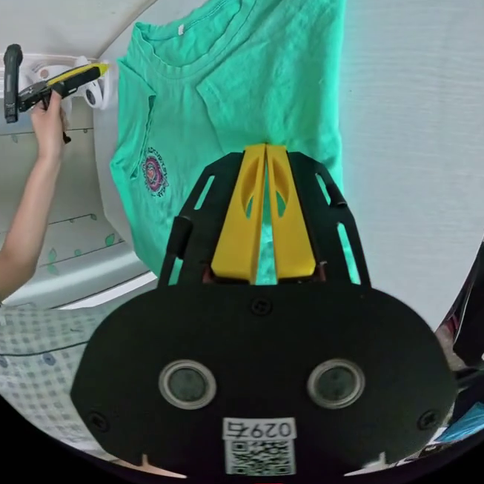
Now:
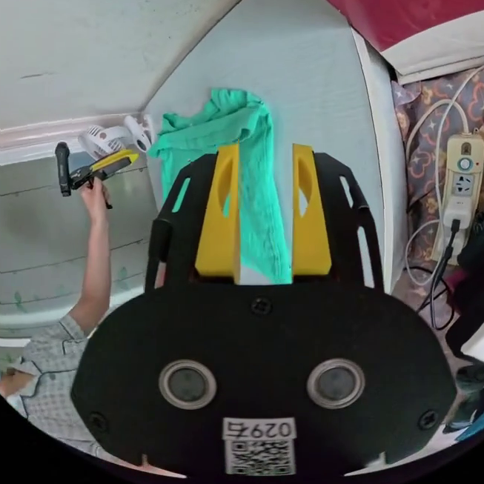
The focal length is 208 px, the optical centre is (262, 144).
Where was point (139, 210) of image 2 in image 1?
[77, 179]
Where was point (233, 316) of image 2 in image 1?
on the gripper
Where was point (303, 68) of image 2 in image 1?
[420, 6]
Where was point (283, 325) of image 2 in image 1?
on the gripper
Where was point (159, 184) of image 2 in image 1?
[105, 151]
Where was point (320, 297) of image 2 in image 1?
on the gripper
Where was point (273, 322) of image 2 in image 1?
on the gripper
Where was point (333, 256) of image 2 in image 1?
on the gripper
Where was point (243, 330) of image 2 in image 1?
on the gripper
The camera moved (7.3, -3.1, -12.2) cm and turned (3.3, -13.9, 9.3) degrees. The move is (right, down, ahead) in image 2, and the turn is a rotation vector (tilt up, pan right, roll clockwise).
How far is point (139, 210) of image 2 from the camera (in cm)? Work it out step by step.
Same point in image 1: (77, 179)
Lens distortion: too large to triangulate
Depth ≈ 78.8 cm
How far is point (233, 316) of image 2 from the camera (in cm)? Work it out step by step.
Same point in image 1: it moves with the camera, so can't triangulate
Depth ≈ 4.2 cm
